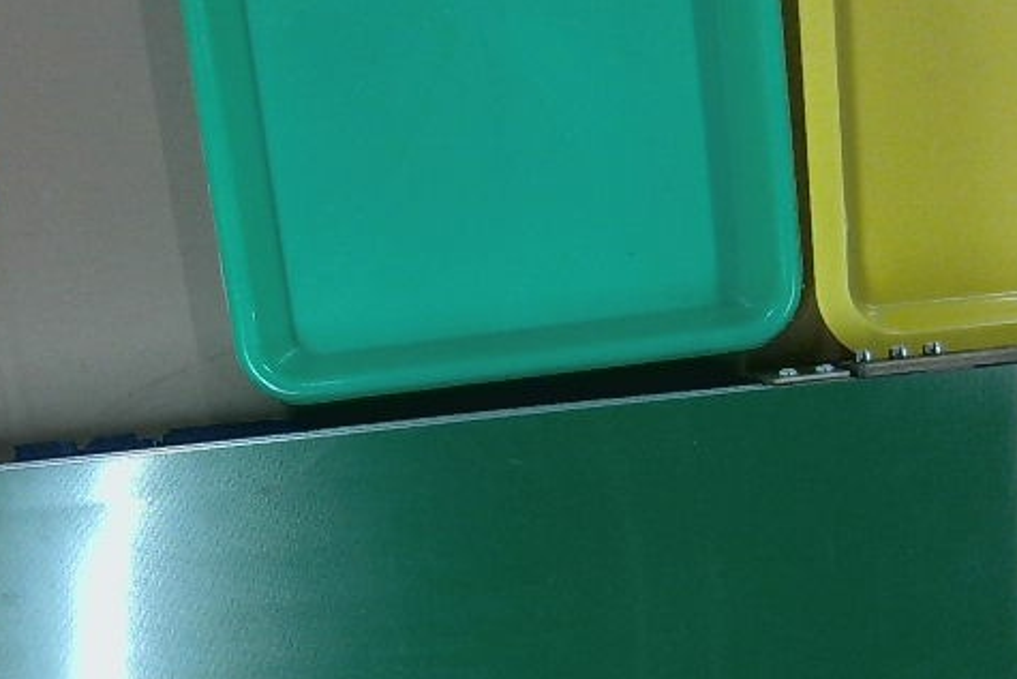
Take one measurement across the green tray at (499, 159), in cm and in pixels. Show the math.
True size ≈ 25.1 cm
Opposite edges: (210, 176), (788, 130)
Apparent size = √((788 − 210)² + (176 − 130)²) = 580 px
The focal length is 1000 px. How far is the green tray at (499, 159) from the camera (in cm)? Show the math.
Distance = focal length × true size ÷ apparent size = 1000 × 25.1 ÷ 580 = 43.3 cm
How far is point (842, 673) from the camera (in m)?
0.415
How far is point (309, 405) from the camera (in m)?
0.472
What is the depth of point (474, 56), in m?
0.447
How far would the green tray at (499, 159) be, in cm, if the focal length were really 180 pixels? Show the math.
Distance = focal length × true size ÷ apparent size = 180 × 25.1 ÷ 580 = 7.8 cm
